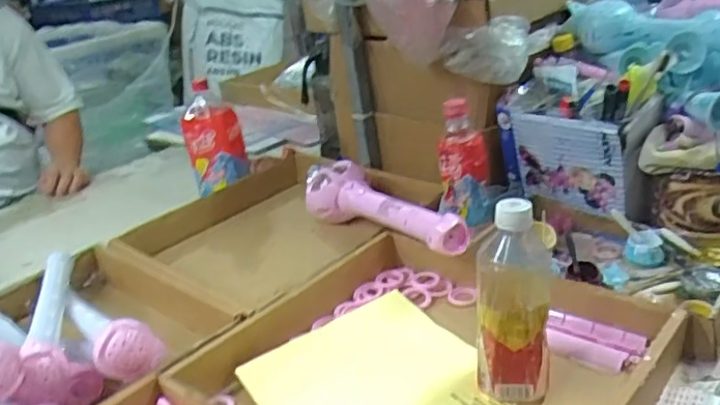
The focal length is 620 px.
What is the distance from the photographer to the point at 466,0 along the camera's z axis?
2.561ft

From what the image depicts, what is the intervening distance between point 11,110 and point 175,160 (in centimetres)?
36.0

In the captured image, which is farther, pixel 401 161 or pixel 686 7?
pixel 686 7

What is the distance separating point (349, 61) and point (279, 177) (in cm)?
25.0

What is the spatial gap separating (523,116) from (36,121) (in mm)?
1083

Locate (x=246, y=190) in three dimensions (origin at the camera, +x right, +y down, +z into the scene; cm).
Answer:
(-18.5, -2.0, 101.9)

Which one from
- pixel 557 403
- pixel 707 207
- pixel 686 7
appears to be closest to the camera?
pixel 557 403

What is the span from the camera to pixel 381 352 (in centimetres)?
63.2

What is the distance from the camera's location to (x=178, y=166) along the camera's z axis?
130.8 cm

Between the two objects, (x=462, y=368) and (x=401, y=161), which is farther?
(x=401, y=161)

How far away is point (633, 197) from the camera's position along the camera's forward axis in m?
0.766

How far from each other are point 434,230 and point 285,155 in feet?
1.518

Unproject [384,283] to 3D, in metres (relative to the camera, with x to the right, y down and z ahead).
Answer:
(0.032, 0.102, 0.784)

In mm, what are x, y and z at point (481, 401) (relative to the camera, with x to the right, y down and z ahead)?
(112, 183, 565)

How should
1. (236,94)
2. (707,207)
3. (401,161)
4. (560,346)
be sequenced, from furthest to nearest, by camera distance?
(236,94) → (401,161) → (707,207) → (560,346)

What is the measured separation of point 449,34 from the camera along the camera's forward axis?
2.658ft

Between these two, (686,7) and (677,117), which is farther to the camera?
(686,7)

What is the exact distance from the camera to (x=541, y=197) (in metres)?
0.849

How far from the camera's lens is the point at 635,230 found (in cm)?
76.4

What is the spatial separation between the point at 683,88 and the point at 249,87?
1147mm

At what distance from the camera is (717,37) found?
2.542 ft

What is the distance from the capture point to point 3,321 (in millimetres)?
718

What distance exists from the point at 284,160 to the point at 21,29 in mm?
659
